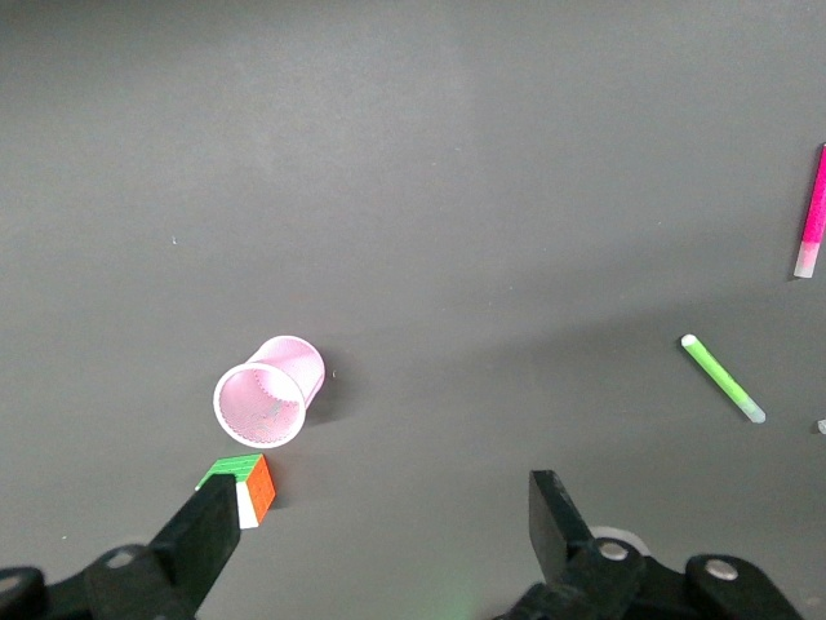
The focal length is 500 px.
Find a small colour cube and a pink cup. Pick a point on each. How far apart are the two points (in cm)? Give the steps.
Small colour cube: at (253, 481), depth ~ 56.6 cm
Pink cup: at (262, 399), depth ~ 53.4 cm
Offset in the image plane ~ 10.0 cm
Depth offset = 56.6 - 53.4 = 3.2 cm
Distance = sqrt(offset in the image plane**2 + depth offset**2) = sqrt(10.0**2 + 3.2**2) = 10.5 cm
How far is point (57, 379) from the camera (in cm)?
59.4
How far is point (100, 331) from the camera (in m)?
0.575
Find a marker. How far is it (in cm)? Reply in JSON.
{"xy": [692, 345], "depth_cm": 52.3}
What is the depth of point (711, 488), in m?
0.579
